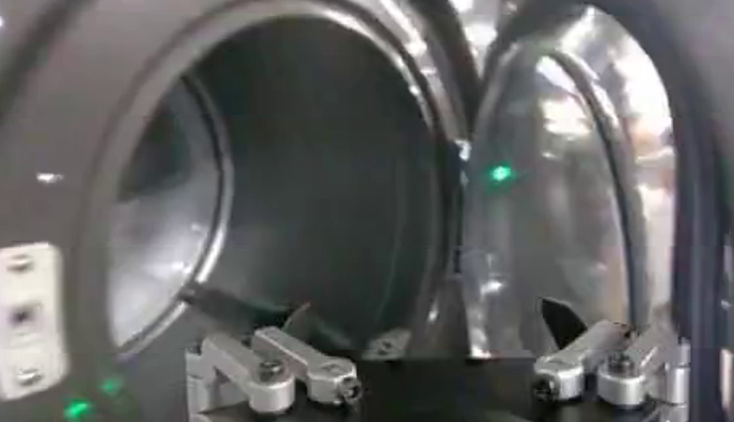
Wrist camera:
(1) Does the spot at (101,366) lie beyond 25 centimetres of the camera? Answer yes or no.
Solution: yes
(2) Compute the depth of the spot at (58,376) in camera coordinates. (Unit: centimeters) Use a full sentence.
Solution: Seen from the camera, the spot at (58,376) lies at a depth of 32.0 centimetres.
(3) how far is it the spot at (45,111) to the spot at (92,239)
(Unit: centimeters) Use a full sentence.
Solution: The estimated distance from the spot at (92,239) to the spot at (45,111) is 7.7 centimetres.
(4) If I'm looking through this camera, how far away is the spot at (113,81) (centimeters)? Use a full sentence.
Solution: Relative to the camera, the spot at (113,81) sits at a depth of 32.3 centimetres.
